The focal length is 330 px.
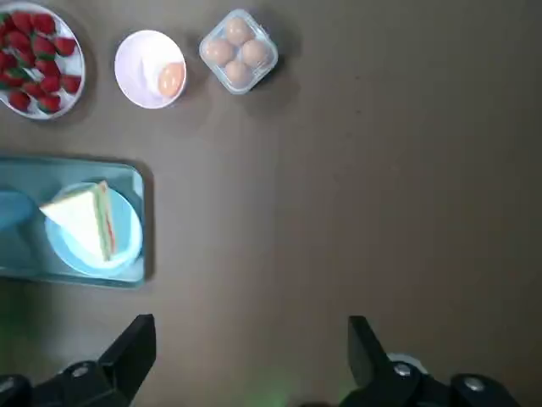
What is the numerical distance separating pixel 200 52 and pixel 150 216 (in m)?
0.31

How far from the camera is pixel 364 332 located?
12.1cm

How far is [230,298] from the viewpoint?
2.165ft

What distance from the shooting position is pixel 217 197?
611mm

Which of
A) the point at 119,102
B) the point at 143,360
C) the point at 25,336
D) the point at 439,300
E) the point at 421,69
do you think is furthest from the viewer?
the point at 25,336

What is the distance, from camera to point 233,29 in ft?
1.61

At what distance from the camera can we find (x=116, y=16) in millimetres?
547

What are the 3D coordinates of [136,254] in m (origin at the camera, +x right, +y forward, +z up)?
(-0.258, 0.623, -0.095)

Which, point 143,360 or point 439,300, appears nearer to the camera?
point 143,360

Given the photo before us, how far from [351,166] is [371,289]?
24.4 cm

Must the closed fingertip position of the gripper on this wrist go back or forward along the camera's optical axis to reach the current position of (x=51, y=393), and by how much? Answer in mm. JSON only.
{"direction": "back", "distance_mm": 64}

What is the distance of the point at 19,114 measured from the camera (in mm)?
597

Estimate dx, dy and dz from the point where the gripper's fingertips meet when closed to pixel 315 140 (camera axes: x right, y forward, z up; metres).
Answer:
(0.084, 0.420, 0.168)

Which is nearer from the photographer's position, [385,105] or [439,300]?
[385,105]

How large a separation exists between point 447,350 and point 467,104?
0.48m

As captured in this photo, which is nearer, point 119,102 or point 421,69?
point 421,69

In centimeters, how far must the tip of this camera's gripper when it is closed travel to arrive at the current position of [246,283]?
50.6

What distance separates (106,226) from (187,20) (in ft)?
1.26

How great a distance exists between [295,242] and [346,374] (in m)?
0.31

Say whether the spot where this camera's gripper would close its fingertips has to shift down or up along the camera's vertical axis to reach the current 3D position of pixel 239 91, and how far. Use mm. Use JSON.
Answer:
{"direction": "up", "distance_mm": 239}

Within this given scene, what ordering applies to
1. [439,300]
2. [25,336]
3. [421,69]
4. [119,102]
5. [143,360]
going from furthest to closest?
[25,336] > [439,300] > [119,102] > [421,69] > [143,360]

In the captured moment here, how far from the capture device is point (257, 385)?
0.71 m

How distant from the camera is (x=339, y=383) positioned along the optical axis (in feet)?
2.27

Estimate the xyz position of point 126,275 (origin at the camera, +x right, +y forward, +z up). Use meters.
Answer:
(-0.290, 0.650, -0.141)

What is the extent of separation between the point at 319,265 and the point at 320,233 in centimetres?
6.5

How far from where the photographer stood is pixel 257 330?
0.67 metres

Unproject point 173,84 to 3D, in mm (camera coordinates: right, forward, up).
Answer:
(-164, 541, 200)
